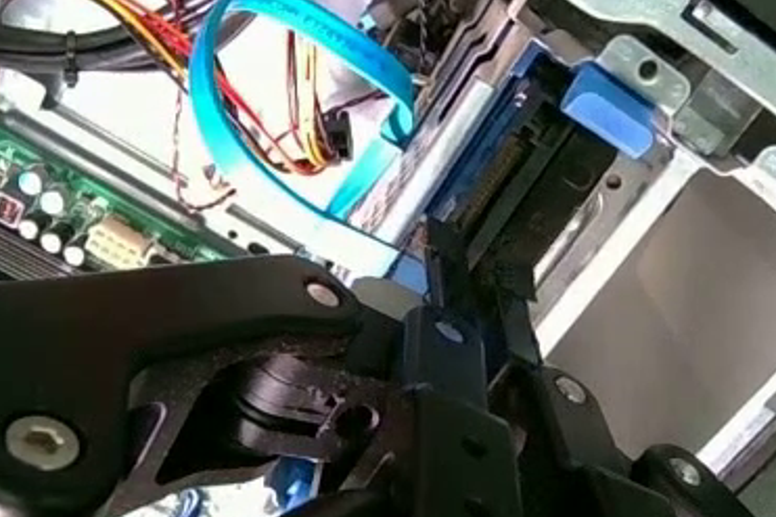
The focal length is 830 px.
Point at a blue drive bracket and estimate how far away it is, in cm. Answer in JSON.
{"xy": [603, 105], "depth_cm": 14.3}
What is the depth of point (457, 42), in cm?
24.0
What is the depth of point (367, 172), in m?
0.237
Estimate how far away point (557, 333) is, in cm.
17.4
